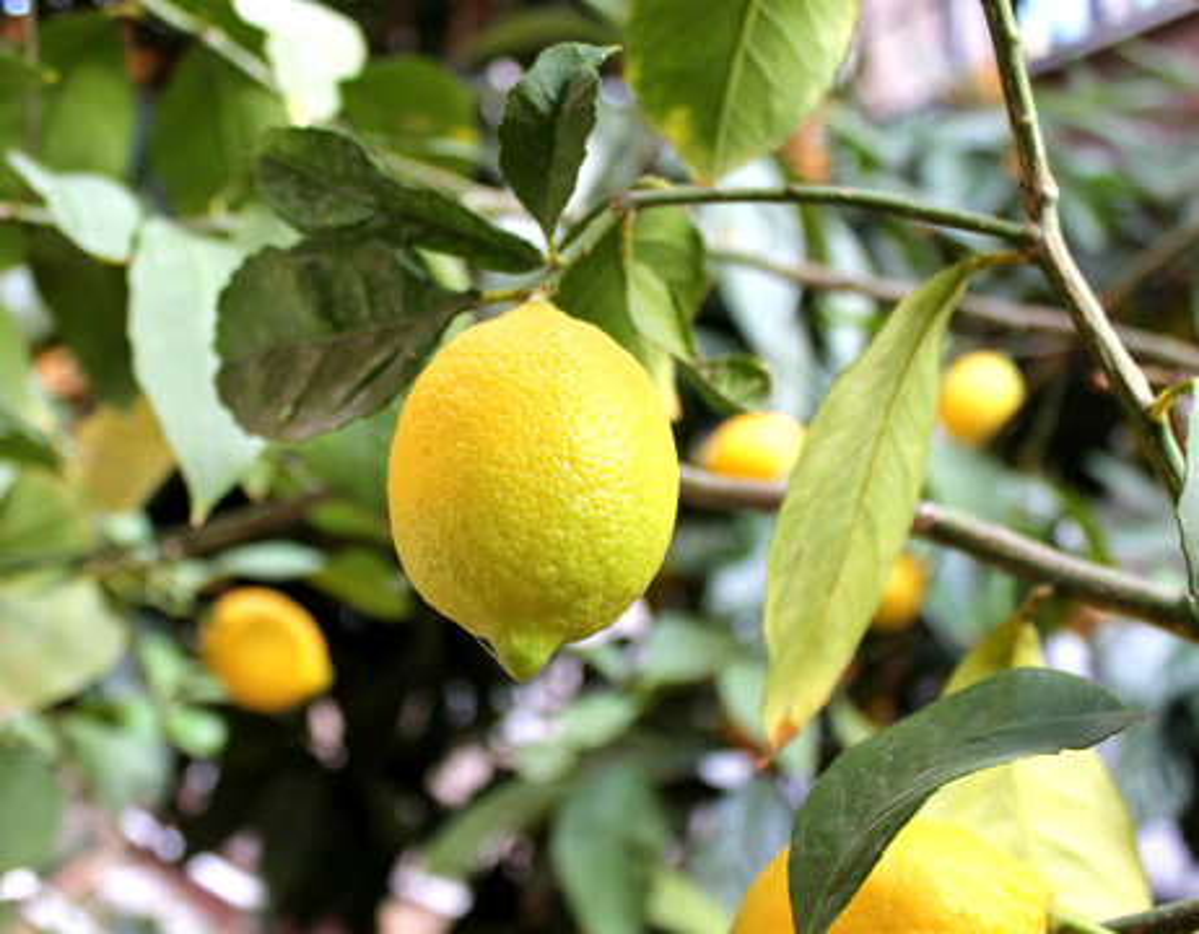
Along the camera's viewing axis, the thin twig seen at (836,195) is 41 centimeters out.
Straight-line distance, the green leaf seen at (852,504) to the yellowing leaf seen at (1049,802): 9 centimeters.
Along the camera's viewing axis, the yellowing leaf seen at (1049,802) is 46 centimeters out.
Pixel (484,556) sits 37 centimeters from the camera.
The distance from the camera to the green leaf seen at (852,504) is 45 centimeters.
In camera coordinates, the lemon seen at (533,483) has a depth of 38 centimeters.
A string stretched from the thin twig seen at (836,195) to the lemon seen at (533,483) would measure 10 centimeters.
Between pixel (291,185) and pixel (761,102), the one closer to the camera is pixel (291,185).
